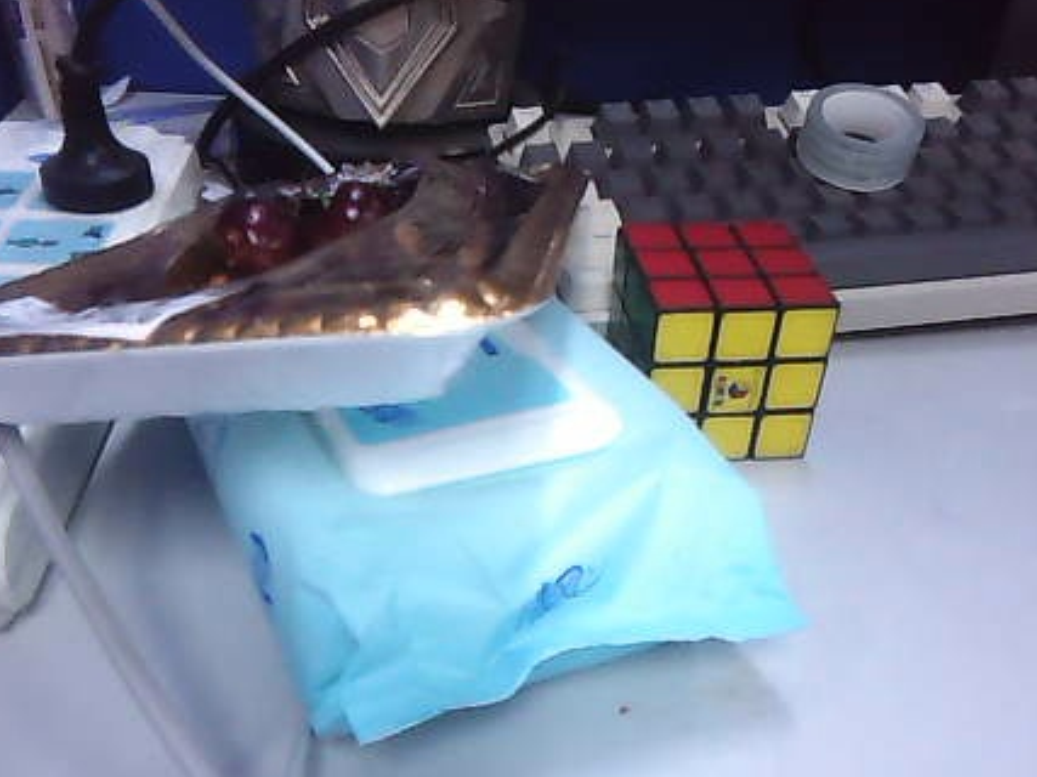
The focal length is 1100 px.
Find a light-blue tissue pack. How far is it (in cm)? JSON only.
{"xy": [421, 605], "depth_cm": 24.0}
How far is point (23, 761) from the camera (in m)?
0.251
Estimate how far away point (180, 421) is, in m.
0.352
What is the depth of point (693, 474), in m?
0.271
